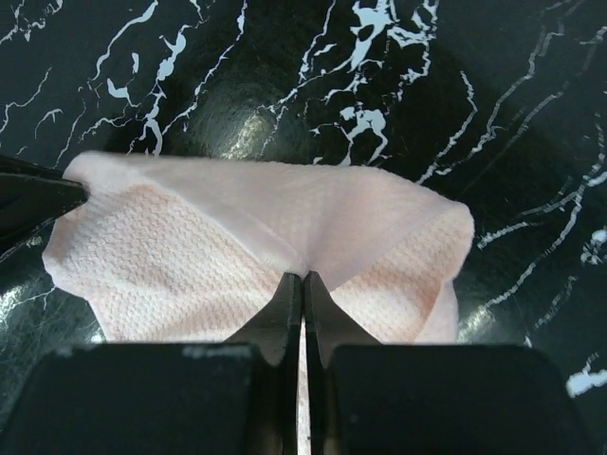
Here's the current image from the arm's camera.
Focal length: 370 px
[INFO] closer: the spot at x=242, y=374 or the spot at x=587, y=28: The spot at x=242, y=374
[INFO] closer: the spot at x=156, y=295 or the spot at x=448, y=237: The spot at x=448, y=237
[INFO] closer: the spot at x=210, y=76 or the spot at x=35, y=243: The spot at x=210, y=76
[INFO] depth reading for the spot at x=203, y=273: 225 mm
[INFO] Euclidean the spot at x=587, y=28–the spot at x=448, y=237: 120 mm
